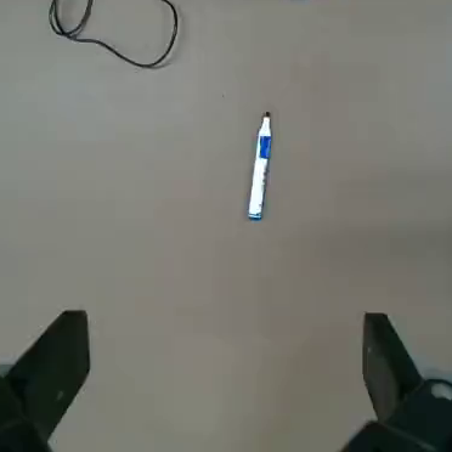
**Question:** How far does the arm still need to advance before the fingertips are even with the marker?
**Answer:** 44.1 centimetres.

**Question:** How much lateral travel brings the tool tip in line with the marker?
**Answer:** 0.6 centimetres to the right.

